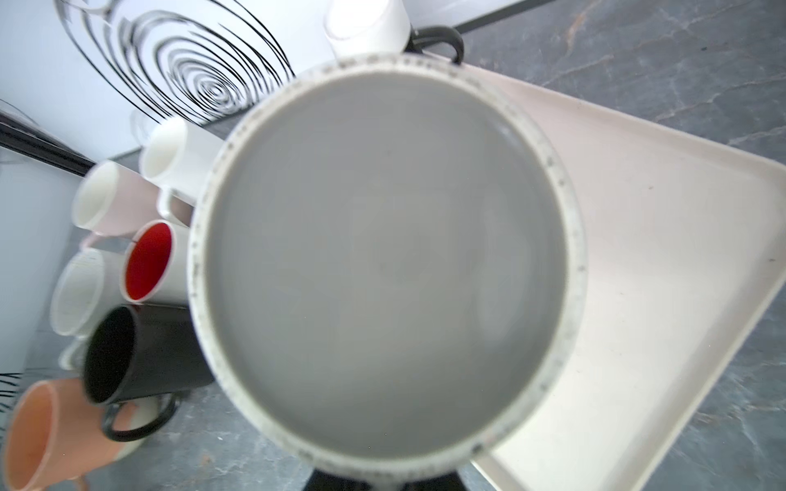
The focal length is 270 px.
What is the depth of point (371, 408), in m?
0.072
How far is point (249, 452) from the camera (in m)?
0.278
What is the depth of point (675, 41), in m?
0.229
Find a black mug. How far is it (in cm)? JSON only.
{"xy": [143, 359], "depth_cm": 24.2}
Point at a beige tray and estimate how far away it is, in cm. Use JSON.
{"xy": [683, 201], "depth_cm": 19.6}
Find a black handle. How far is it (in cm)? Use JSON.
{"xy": [116, 435], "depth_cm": 26.3}
